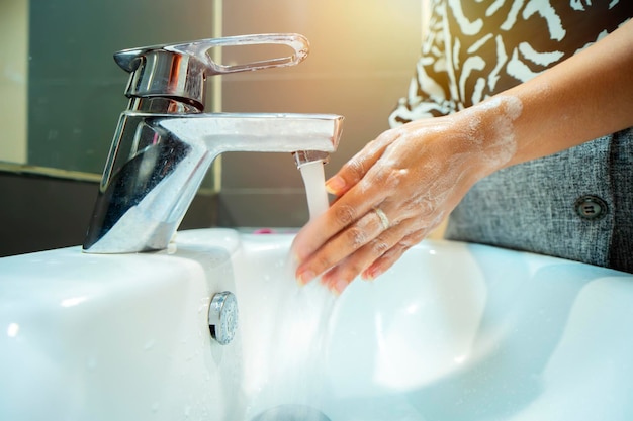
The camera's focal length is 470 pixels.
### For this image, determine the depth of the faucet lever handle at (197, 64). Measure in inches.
approx. 10 inches

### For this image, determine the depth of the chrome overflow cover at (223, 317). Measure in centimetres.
approx. 27 centimetres

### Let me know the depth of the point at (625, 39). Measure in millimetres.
approx. 266 millimetres

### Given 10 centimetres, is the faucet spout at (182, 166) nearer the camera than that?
nope

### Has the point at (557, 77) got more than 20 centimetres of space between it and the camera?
yep

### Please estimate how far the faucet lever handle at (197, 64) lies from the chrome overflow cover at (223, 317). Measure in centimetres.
approx. 14 centimetres

